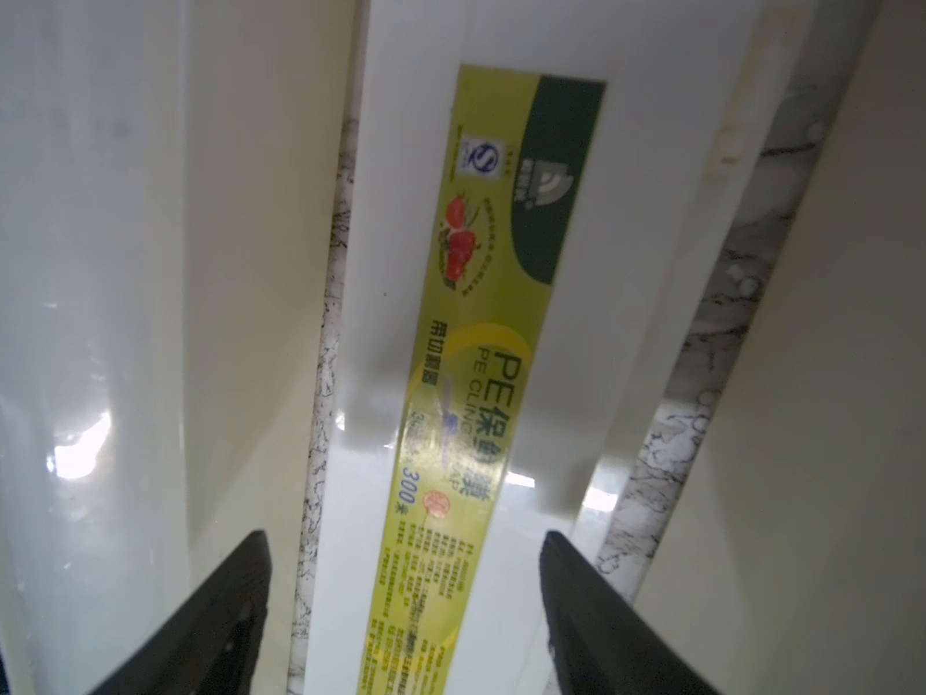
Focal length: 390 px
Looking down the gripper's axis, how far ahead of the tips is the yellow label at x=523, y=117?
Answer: 0.032 m
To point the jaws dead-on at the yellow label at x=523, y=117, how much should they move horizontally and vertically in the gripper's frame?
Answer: right by 0.024 m, up by 0.090 m
